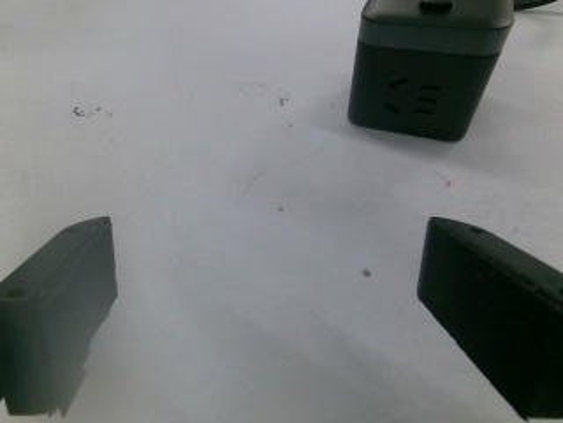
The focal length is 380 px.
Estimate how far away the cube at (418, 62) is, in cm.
15.8
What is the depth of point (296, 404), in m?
0.12
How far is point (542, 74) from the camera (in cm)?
22.2
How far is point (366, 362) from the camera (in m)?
0.12
